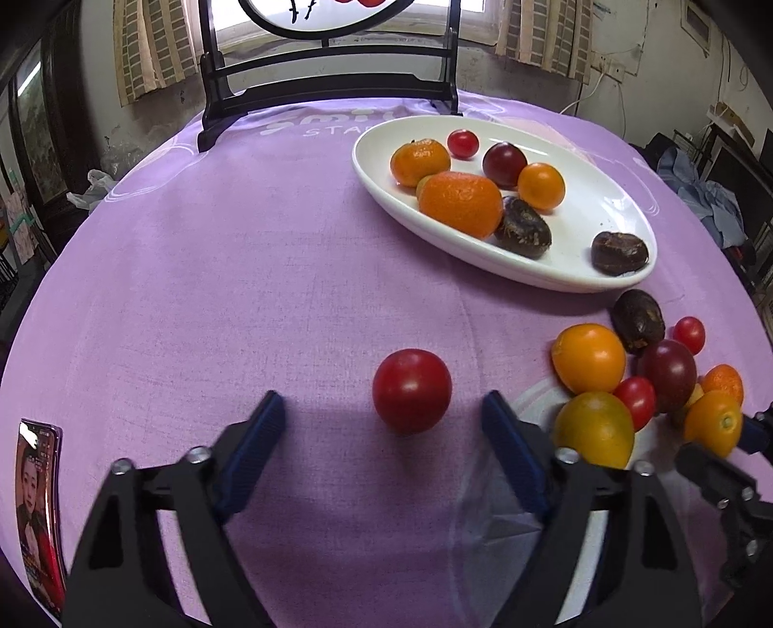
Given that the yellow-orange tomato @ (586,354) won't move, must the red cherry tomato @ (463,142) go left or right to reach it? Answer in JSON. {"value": "right"}
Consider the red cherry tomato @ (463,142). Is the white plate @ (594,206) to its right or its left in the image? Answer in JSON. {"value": "right"}
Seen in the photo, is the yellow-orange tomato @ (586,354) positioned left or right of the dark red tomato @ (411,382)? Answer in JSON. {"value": "right"}
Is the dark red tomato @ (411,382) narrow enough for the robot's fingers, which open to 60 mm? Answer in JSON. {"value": true}
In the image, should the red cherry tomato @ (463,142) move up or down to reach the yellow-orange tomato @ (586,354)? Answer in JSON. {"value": "down"}
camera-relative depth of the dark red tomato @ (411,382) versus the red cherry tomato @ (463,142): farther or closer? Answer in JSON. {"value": "closer"}
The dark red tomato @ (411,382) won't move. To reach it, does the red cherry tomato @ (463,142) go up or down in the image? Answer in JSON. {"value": "down"}
